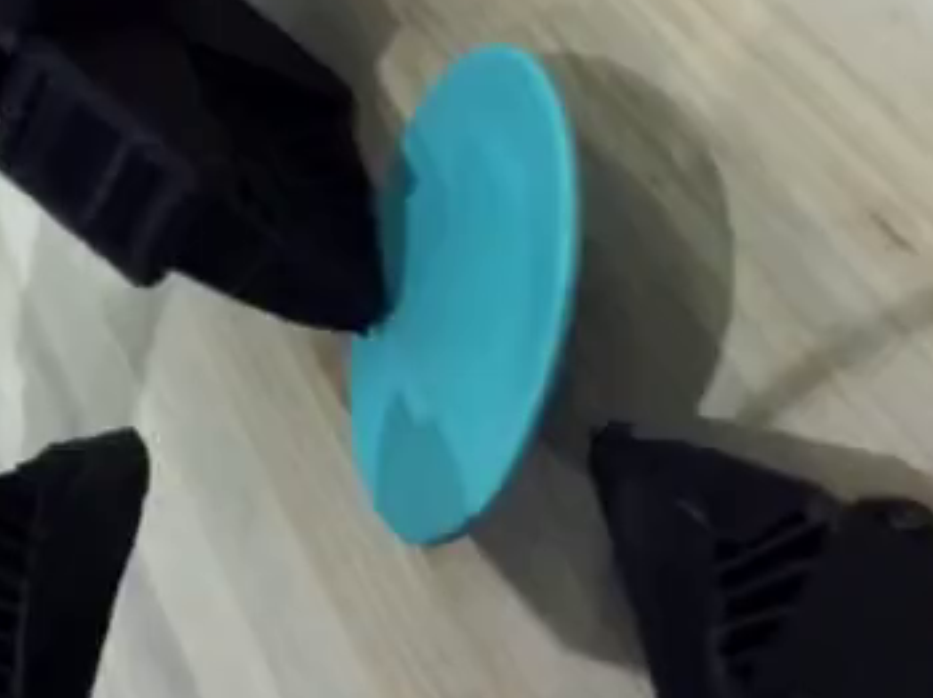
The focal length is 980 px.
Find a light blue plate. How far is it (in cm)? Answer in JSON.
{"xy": [454, 366], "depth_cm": 22.2}
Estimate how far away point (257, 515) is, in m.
0.330
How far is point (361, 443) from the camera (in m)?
0.263
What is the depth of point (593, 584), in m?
0.235
